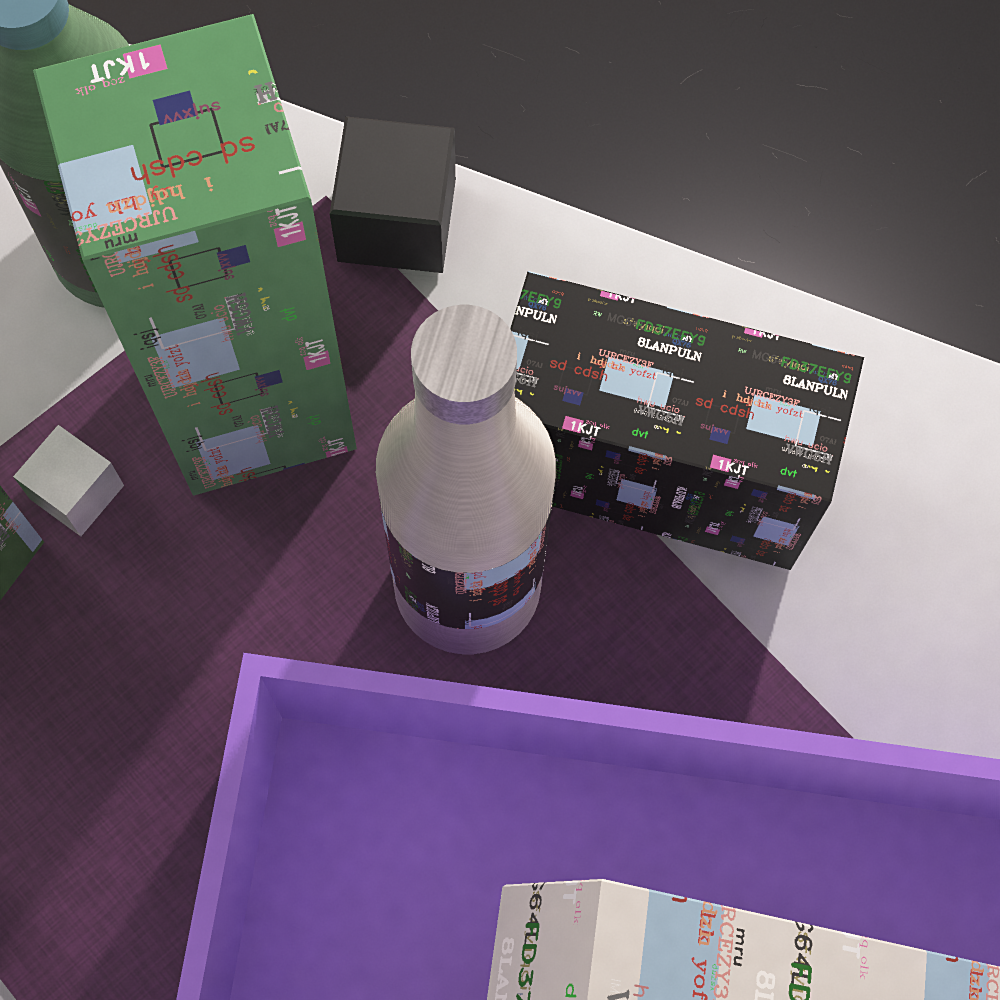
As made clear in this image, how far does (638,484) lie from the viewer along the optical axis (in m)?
0.664

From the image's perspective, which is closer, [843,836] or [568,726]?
[568,726]

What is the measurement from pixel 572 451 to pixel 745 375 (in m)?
0.070

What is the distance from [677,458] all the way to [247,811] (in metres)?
0.202

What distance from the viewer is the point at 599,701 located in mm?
690

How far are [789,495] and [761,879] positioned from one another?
15.1 cm

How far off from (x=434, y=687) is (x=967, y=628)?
0.762 ft

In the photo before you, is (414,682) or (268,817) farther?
(268,817)

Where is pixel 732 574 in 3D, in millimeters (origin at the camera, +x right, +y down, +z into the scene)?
(96, 31, 710)

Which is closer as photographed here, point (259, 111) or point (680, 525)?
point (259, 111)

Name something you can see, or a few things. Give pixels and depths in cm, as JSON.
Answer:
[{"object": "box", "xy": [683, 418], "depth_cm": 63.6}, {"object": "block", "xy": [393, 194], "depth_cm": 71.1}]

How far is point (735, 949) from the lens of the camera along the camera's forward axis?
54.7 centimetres

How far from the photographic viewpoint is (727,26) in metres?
1.577

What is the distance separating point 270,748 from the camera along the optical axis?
2.177 ft

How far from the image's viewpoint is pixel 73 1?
157.7 cm

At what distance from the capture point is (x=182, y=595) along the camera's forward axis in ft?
2.303

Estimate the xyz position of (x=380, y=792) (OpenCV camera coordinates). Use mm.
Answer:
(-47, 114, 674)

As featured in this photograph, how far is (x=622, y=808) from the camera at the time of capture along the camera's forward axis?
67.3 cm
